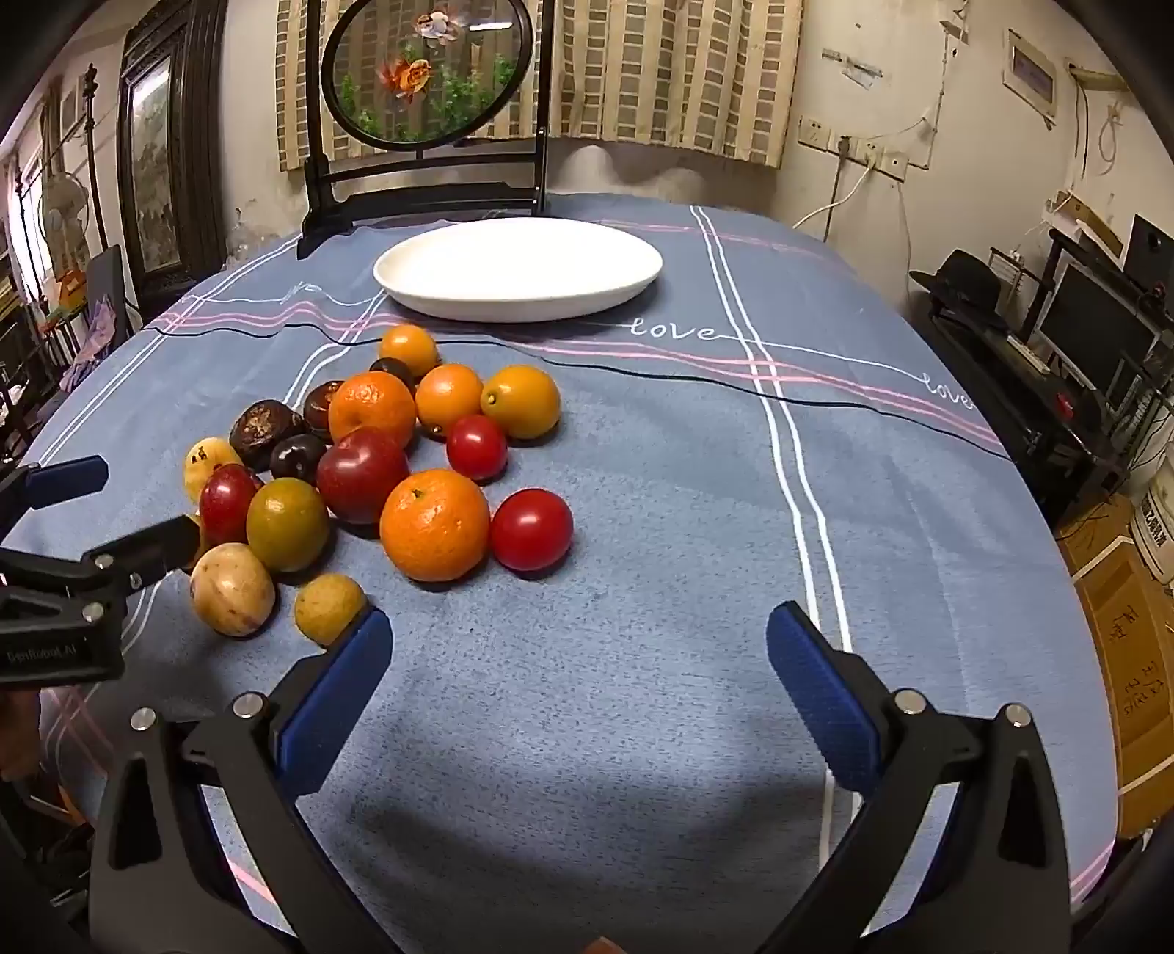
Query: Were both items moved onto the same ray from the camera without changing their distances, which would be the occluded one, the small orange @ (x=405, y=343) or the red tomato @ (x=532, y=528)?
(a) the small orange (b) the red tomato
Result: a
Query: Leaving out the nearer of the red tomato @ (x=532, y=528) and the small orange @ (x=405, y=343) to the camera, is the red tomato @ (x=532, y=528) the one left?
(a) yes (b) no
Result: b
